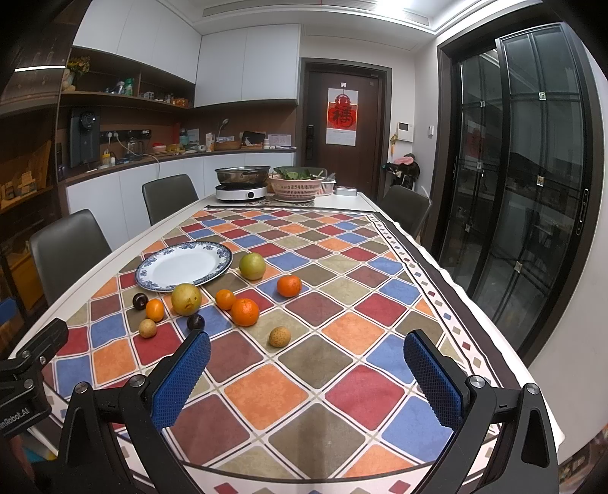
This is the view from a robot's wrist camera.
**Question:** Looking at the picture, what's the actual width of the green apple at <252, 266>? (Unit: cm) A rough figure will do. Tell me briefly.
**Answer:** I'd put it at 5 centimeters.

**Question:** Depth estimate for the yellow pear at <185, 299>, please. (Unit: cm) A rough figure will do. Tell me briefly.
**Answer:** I'd say 30 centimeters.

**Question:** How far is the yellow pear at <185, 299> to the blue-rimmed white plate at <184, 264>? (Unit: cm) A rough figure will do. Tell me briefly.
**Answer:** Close to 19 centimeters.

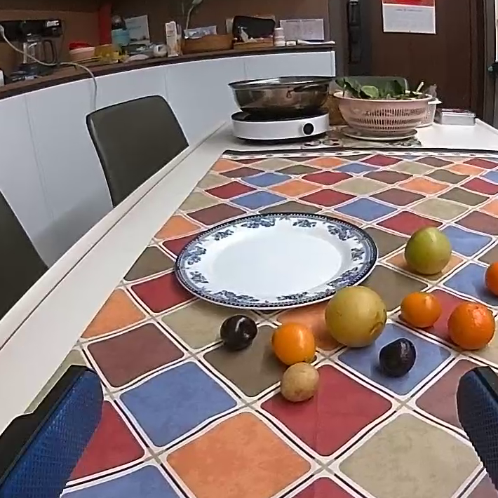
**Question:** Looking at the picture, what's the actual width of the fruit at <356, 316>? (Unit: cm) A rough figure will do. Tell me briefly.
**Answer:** I'd put it at 5 centimeters.

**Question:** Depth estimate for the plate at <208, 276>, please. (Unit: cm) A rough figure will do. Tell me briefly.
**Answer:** I'd say 44 centimeters.

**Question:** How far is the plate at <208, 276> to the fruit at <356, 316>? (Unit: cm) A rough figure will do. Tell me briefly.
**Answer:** Close to 18 centimeters.

